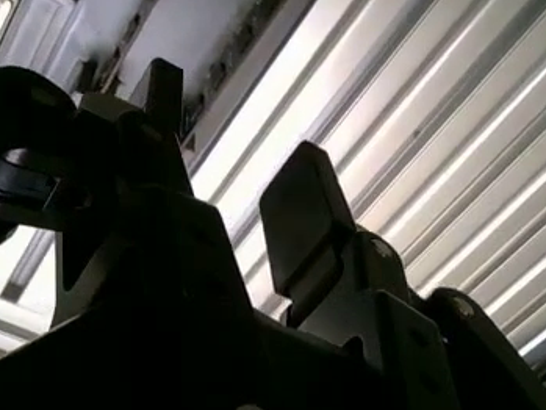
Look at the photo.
(1) For this photo, is the point at (x=352, y=262) or the point at (x=108, y=47) closer to the camera?
Solution: That's the point at (x=352, y=262).
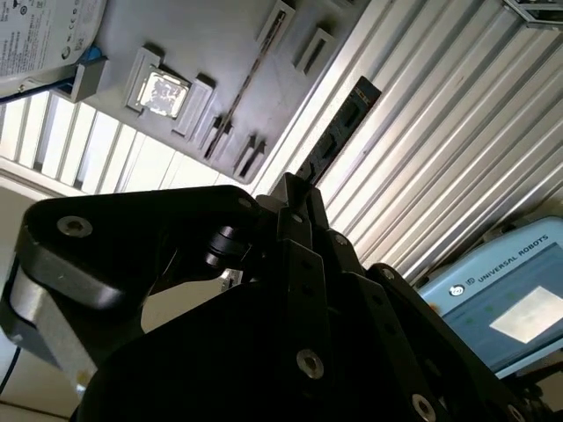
(2) For this photo, is the ram at (x=338, y=132) or the blue teach pendant at (x=501, y=289) closer to the camera?
Solution: That's the ram.
